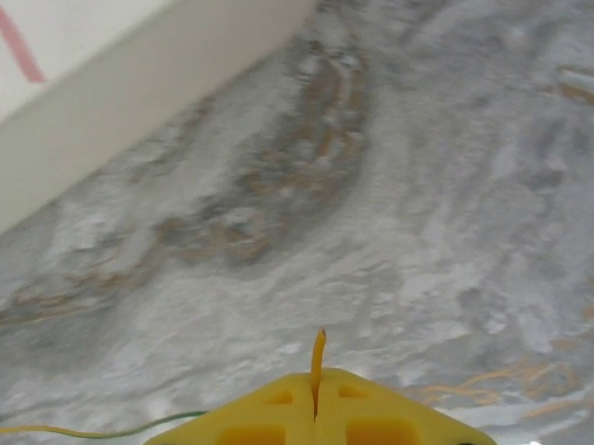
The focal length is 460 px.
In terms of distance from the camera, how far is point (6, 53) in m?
0.213

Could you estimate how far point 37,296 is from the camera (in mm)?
205

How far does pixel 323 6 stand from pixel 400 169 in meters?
0.080

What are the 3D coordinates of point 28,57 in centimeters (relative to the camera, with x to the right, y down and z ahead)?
(-12.3, -7.6, 21.1)

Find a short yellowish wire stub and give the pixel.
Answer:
(319, 353)

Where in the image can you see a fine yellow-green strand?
[53,429]

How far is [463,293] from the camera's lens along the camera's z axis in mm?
179

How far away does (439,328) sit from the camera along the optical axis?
179 millimetres

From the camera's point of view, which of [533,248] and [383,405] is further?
[533,248]

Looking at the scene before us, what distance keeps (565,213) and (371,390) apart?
137mm

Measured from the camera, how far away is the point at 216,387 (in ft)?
0.622

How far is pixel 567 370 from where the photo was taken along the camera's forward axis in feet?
0.558

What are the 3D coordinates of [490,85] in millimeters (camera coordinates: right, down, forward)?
(80, -56, 184)

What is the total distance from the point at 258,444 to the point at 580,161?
6.63 inches

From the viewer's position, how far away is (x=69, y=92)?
0.442 ft

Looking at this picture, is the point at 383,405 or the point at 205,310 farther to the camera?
the point at 205,310

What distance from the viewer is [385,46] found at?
19.2 centimetres

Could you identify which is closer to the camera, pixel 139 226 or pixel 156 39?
pixel 156 39

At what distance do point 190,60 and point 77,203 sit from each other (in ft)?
0.301
